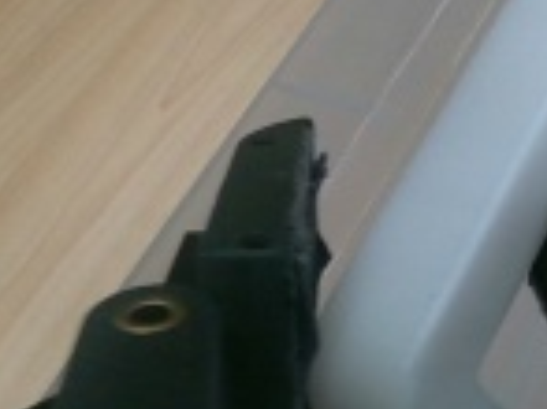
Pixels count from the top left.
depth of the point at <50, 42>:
40.6 centimeters
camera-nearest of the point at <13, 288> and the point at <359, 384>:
the point at <359, 384>
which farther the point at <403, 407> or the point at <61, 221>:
the point at <61, 221>
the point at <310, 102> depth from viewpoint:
37.4 centimeters
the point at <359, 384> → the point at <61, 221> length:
29.6 centimeters
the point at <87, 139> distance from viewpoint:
38.2 centimeters
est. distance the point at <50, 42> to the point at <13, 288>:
12.4 centimeters
